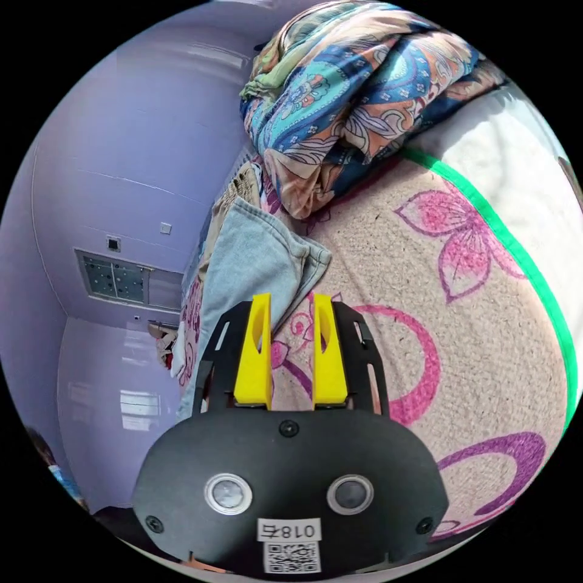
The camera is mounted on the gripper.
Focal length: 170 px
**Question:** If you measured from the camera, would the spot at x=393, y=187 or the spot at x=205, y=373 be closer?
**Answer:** The spot at x=205, y=373 is nearer the lens.

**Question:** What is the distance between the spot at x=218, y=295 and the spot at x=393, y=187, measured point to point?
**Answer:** Just about 33.8 cm.

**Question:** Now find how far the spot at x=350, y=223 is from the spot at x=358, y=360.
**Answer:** About 15.3 cm apart.

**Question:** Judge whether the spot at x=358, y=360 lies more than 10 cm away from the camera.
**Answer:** no

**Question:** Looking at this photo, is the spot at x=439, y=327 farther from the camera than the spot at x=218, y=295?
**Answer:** no

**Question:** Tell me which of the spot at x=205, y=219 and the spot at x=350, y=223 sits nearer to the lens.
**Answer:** The spot at x=350, y=223 is closest.

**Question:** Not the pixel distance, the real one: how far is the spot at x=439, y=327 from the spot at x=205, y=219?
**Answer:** I get 143.9 cm.

